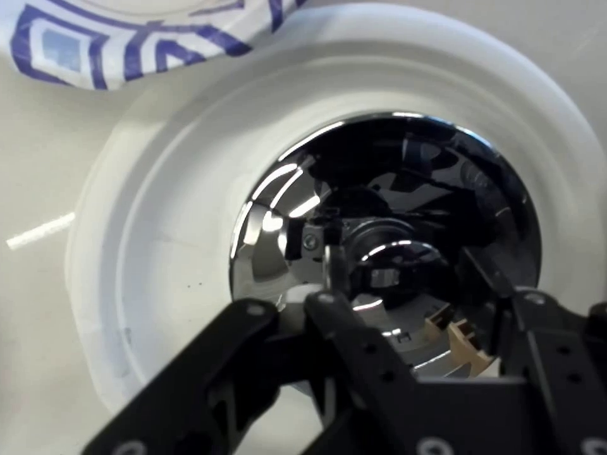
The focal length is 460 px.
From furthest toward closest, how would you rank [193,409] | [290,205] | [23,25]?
[290,205]
[23,25]
[193,409]

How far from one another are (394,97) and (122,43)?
0.315 ft

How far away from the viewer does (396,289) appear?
17.7cm

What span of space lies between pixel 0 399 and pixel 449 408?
8.62 inches

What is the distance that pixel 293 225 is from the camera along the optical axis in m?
0.19

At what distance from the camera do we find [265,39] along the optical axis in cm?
15.6

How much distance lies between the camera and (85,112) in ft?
0.60

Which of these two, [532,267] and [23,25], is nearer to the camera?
[23,25]

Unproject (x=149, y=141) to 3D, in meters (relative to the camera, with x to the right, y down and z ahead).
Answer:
(-0.055, -0.031, 0.169)

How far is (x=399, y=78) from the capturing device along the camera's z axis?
0.17m

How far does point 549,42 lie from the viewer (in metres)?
0.18

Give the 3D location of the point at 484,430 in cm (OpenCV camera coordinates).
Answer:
(3.2, 3.6, 8.2)

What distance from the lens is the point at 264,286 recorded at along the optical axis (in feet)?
0.64

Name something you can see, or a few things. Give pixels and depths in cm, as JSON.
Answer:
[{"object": "round chrome lid", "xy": [383, 199], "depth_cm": 18.1}]

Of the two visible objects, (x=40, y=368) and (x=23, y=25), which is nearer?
(x=23, y=25)

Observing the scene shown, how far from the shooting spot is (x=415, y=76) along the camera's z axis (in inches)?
6.70

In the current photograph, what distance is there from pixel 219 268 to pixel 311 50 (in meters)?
0.10

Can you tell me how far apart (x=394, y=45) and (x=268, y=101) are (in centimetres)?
5.0
